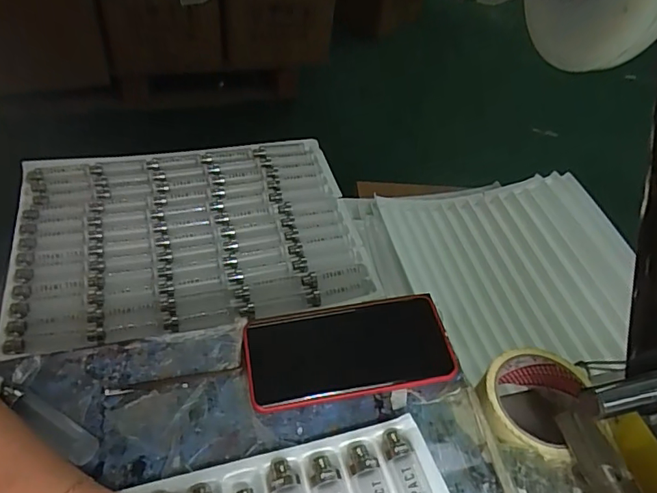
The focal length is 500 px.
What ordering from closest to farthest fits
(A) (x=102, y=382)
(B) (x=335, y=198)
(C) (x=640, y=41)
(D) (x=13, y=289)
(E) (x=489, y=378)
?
1. (C) (x=640, y=41)
2. (A) (x=102, y=382)
3. (E) (x=489, y=378)
4. (D) (x=13, y=289)
5. (B) (x=335, y=198)

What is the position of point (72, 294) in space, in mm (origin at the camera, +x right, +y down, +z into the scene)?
(-317, 59, 610)

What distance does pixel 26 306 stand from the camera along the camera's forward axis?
0.584 m

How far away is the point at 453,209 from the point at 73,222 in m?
0.636

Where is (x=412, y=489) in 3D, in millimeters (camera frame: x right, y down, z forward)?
(55, 157, 329)

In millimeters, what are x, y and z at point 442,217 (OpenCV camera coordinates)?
(209, -53, 937)

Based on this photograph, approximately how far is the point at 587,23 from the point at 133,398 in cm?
36.9

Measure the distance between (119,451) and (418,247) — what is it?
679 millimetres

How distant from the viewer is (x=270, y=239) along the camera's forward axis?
2.348ft

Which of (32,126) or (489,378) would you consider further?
(32,126)

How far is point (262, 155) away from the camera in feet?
2.755

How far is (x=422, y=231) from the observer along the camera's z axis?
3.060 ft

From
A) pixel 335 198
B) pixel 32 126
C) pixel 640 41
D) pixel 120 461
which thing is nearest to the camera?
pixel 640 41

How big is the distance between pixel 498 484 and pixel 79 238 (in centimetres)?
57.8

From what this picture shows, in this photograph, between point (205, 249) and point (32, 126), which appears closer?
point (205, 249)

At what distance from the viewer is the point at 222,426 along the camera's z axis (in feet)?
1.220

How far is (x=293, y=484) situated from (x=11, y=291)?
0.470 m

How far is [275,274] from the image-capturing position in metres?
0.672

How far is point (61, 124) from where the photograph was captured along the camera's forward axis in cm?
159.4

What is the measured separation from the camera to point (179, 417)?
0.373 metres

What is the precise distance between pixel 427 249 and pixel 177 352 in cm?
62.8

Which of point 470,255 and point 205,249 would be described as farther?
point 470,255

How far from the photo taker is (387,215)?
2.965ft
